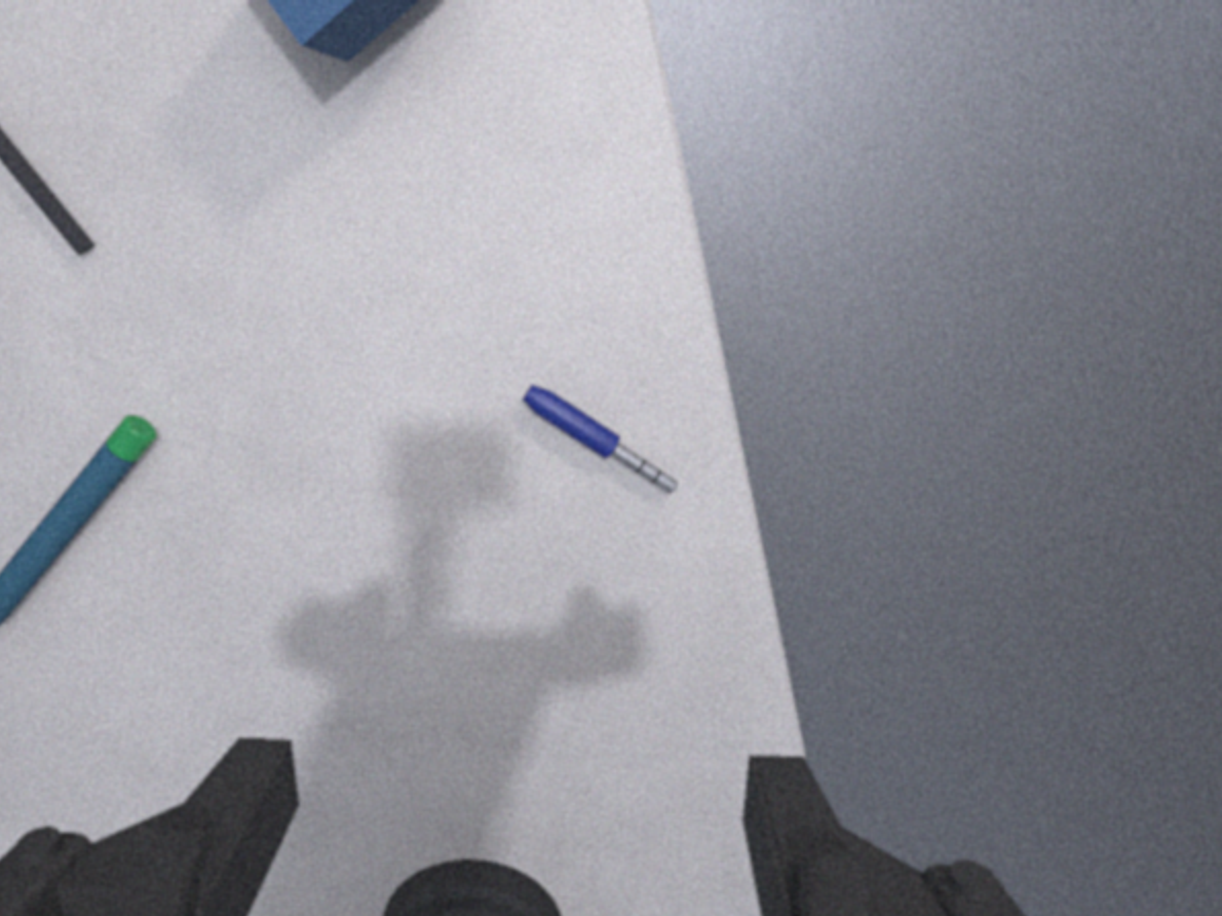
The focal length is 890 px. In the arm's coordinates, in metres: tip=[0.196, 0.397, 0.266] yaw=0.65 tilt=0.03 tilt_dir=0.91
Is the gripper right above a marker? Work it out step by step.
Marker: pixel (60, 524)
Where the gripper would land: (556, 381)
Gap right in the picture ≈ -0.192 m
Gap up in the picture ≈ -0.056 m
Picture right, in the arm's axes = (cos(yaw), sin(yaw)) = (cos(0.65), sin(0.65)) = (0.796, 0.605)
Picture up, in the arm's axes = (-sin(yaw), cos(yaw)) = (-0.605, 0.796)
Move = gap right × picture right + gap up × picture up = -0.192 × (0.796, 0.605) + (-0.056) × (-0.605, 0.796) = (-0.119, -0.161) m
Target = tip + move = (0.196, 0.397) + (-0.119, -0.161) = (0.077, 0.236) m
Length of the move = √((-0.119)² + (-0.161)²) = 0.200 m
Lined up (within 0.02 m)? 0.200 ≥ 0.02, so no
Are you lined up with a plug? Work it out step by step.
Plug: pixel (592, 434)
Where the gripper would land: (556, 381)
Gap right in the picture ≈ 0.014 m
Gap up in the picture ≈ -0.017 m
Picture right, in the arm's axes = (cos(yaw), sin(yaw)) = (cos(0.65), sin(0.65)) = (0.796, 0.605)
Picture up, in the arm's axes = (-sin(yaw), cos(yaw)) = (-0.605, 0.796)
Move = gap right × picture right + gap up × picture up = 0.014 × (0.796, 0.605) + (-0.017) × (-0.605, 0.796) = (0.021, -0.005) m
Target = tip + move = (0.196, 0.397) + (0.021, -0.005) = (0.217, 0.392) m
Length of the move = √(0.021² + (-0.005)²) = 0.022 m
Lined up (within 0.02 m)? 0.022 ≥ 0.02, so no
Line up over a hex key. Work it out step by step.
Hex key: pixel (1, 144)
Where the gripper would land: (556, 381)
Gap right in the picture ≈ -0.189 m
Gap up in the picture ≈ 0.082 m
Picture right, in the arm's axes = (cos(yaw), sin(yaw)) = (cos(0.65), sin(0.65)) = (0.796, 0.605)
Picture up, in the arm's axes = (-sin(yaw), cos(yaw)) = (-0.605, 0.796)
Move = gap right × picture right + gap up × picture up = -0.189 × (0.796, 0.605) + 0.082 × (-0.605, 0.796) = (-0.200, -0.049) m
Target = tip + move = (0.196, 0.397) + (-0.200, -0.049) = (-0.004, 0.348) m
Length of the move = √((-0.200)² + (-0.049)²) = 0.206 m
Lined up before the move (within 0.02 m)? 0.206 ≥ 0.02, so no
